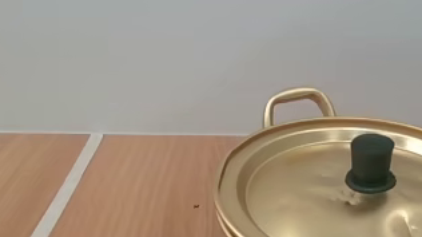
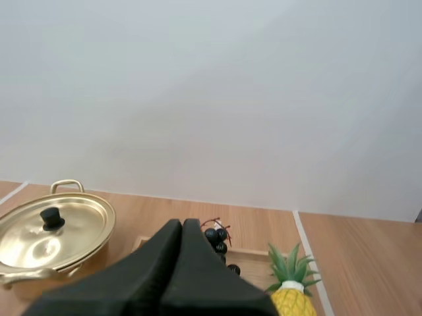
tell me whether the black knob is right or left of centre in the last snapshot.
left
